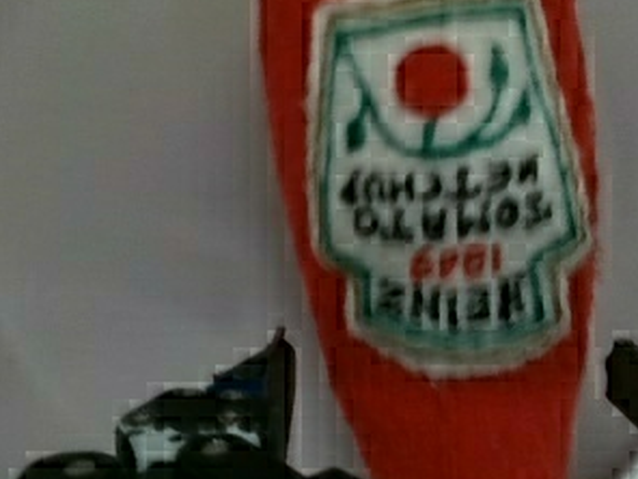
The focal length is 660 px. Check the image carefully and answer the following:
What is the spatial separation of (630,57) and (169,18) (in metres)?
0.135

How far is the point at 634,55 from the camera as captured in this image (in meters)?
0.195

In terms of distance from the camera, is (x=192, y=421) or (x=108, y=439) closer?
(x=192, y=421)

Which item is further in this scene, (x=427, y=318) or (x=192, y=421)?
(x=427, y=318)

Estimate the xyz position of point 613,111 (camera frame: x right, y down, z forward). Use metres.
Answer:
(0.086, -0.038, 0.196)

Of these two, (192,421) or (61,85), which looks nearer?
(192,421)

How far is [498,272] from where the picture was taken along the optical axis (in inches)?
6.34

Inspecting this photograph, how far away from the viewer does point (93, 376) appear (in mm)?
198

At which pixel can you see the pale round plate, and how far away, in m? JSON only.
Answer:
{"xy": [67, 201], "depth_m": 0.198}

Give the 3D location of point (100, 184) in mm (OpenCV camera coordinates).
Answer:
(-65, -16, 198)

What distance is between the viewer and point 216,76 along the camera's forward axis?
0.647 feet

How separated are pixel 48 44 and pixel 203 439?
139 millimetres

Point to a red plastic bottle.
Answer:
(436, 257)

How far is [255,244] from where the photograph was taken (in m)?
0.199

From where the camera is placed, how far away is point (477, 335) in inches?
6.43

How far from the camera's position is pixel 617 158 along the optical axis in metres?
0.198

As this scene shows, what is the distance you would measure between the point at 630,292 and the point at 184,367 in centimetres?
13.4

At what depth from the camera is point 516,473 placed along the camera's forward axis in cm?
16.3

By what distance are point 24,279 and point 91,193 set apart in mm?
32
